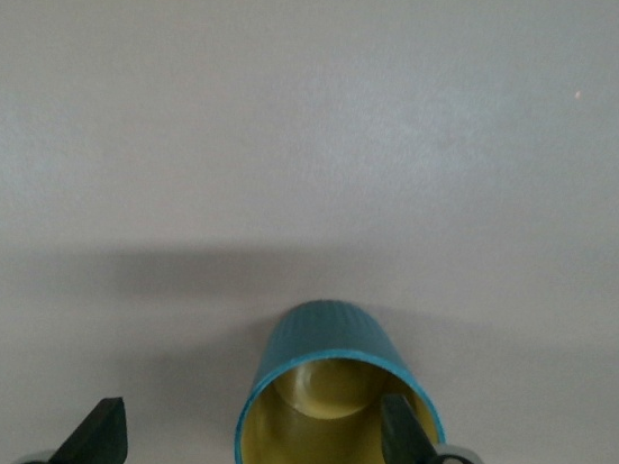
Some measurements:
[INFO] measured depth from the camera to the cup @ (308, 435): 238 millimeters.
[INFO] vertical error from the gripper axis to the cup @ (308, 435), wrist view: Down 53 millimeters.
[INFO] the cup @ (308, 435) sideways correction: Right 26 millimeters.
